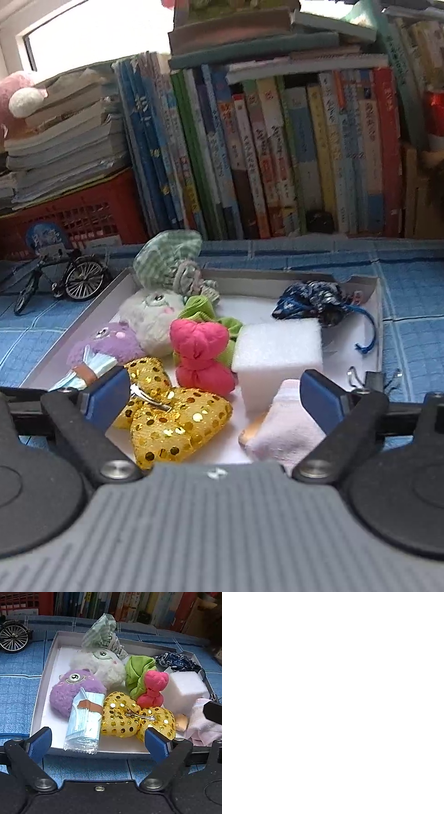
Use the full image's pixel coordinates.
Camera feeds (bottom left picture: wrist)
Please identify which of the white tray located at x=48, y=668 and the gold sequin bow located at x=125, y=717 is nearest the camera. the gold sequin bow
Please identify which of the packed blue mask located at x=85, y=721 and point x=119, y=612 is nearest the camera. the packed blue mask located at x=85, y=721
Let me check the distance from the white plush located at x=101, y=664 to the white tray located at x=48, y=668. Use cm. 8.5 centimetres
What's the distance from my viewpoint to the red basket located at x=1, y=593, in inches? 11.1 inches
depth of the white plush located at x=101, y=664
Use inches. 11.1 inches
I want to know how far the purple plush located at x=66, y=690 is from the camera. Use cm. 24.8 centimetres
